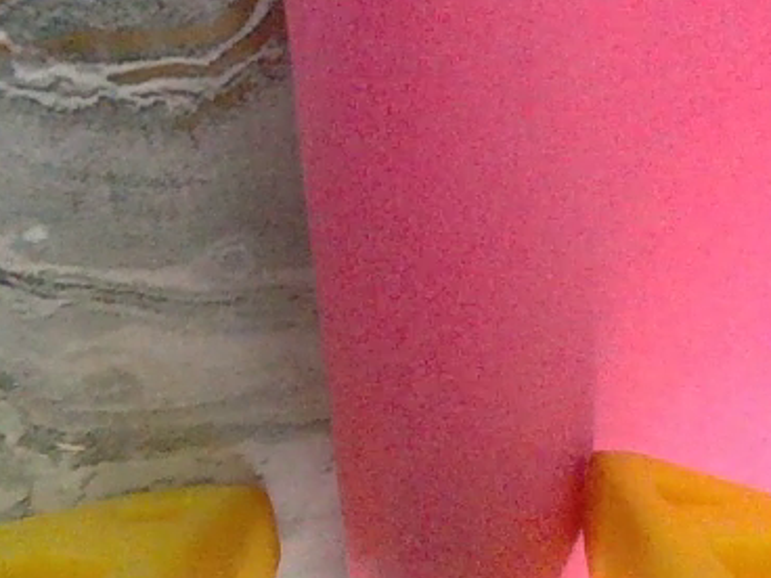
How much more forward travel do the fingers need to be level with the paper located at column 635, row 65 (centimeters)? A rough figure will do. 1 centimeter
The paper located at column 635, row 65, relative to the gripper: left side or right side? Right
